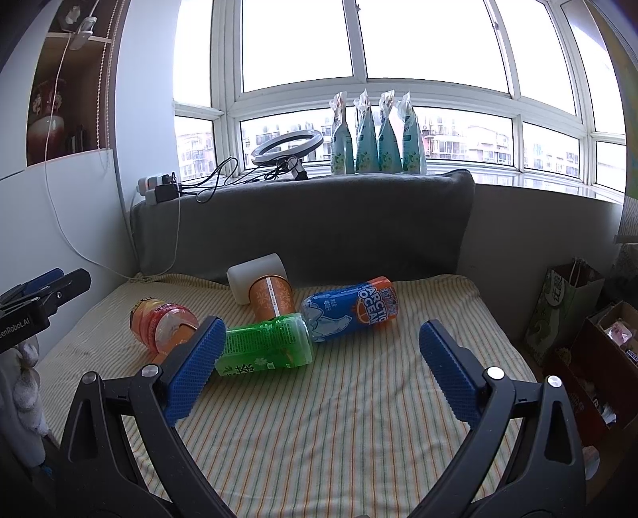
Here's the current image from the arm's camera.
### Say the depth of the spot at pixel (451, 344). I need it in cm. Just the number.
8.1

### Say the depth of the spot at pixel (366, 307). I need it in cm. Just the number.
31.2

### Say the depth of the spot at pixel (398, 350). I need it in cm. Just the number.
28.7

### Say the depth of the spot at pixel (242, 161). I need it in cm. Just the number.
122.3

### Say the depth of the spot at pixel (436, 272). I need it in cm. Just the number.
47.4

